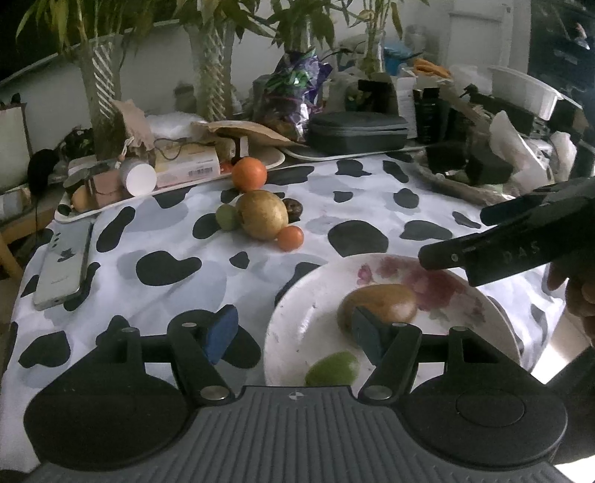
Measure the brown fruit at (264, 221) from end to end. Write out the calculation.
True span ~ 5.8 cm
Edge pixels: (256, 190), (269, 239)
Apparent span = sqrt((269 - 256)**2 + (239 - 190)**2) = 51 px
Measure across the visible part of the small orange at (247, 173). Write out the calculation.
True span ~ 5.1 cm
Edge pixels: (231, 177), (266, 170)
Apparent span = sqrt((266 - 231)**2 + (177 - 170)**2) = 36 px
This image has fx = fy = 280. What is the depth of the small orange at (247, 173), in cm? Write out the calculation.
Distance = focal length * true span / apparent span = 280 * 5.1 / 36 = 39.7 cm
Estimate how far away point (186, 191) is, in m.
0.377
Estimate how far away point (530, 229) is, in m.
0.096
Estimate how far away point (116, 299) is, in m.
0.226
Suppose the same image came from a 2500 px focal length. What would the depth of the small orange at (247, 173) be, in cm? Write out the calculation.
Distance = focal length * true span / apparent span = 2500 * 5.1 / 36 = 354.2 cm
